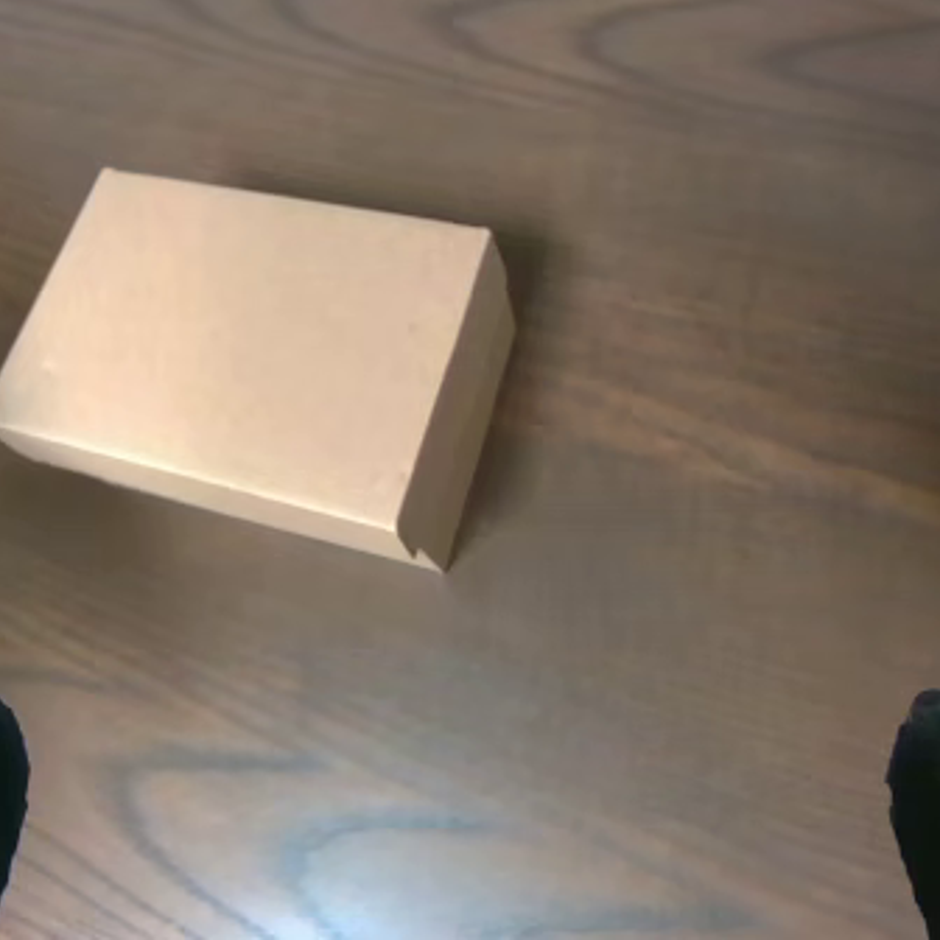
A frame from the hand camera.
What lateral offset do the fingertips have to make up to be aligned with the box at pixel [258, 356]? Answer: left by 0.079 m
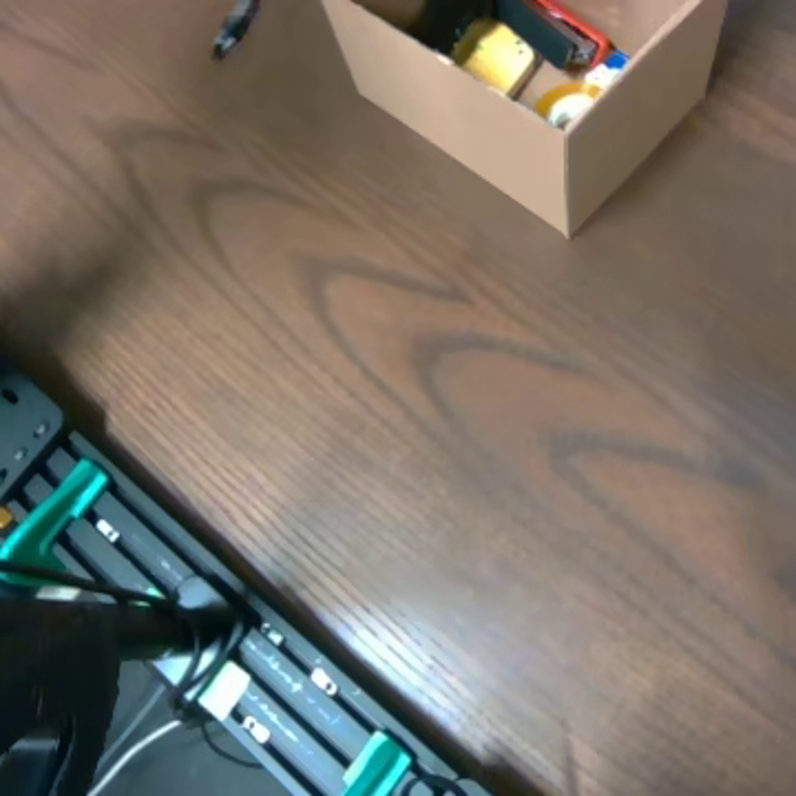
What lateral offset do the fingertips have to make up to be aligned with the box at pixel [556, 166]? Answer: right by 0.055 m
